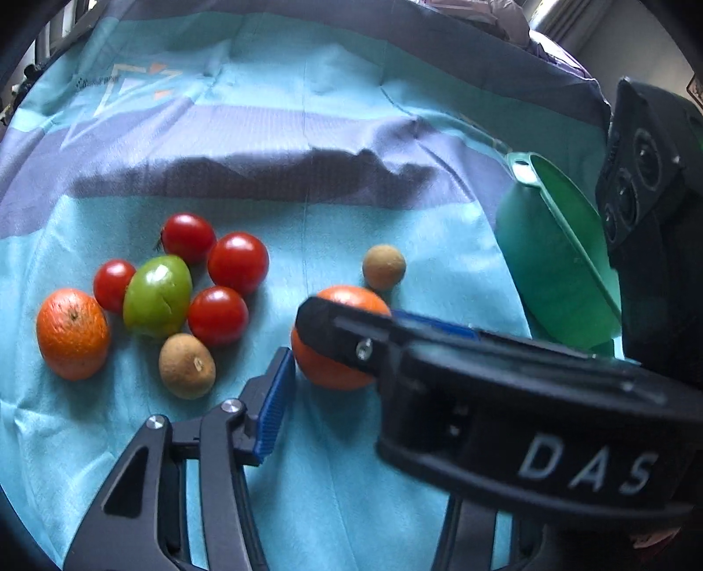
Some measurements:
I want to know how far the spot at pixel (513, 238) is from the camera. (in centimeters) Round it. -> 18 cm.
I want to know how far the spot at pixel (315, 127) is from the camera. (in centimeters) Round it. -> 22 cm.
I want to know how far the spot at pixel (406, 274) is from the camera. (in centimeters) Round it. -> 17 cm.
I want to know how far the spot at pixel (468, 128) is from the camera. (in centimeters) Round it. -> 34 cm.
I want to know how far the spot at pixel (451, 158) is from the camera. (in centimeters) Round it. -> 24 cm.
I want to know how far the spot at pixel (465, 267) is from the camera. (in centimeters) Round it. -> 16 cm.
